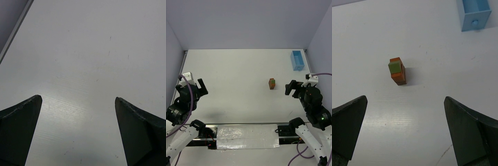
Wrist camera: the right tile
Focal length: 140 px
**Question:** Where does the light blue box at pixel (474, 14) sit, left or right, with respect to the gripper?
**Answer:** Right, no doubt.

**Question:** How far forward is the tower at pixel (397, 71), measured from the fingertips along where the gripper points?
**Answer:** 17.6 cm or so.

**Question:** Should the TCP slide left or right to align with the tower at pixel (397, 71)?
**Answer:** Confirmed: left.

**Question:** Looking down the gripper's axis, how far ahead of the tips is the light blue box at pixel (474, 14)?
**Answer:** 32.3 cm more.

